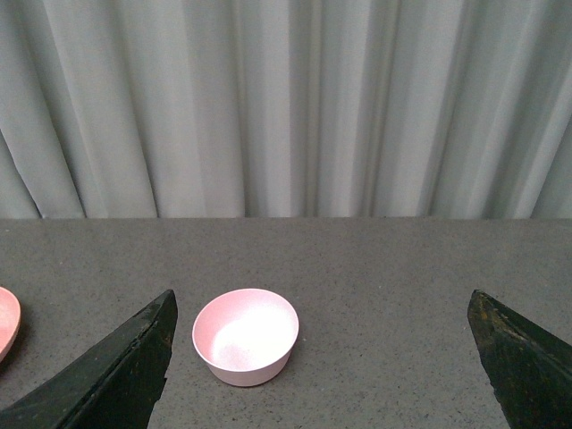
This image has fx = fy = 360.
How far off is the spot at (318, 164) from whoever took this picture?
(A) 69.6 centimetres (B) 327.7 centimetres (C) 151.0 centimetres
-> (A)
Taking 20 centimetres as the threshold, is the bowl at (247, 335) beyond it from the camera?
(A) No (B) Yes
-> (B)
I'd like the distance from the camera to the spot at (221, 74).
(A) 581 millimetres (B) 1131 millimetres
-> (A)
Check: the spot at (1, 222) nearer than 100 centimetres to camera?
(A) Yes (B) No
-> (A)
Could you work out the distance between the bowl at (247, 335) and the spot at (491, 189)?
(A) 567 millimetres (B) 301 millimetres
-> (A)
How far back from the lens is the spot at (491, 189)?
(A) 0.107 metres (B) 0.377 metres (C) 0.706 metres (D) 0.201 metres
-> (C)
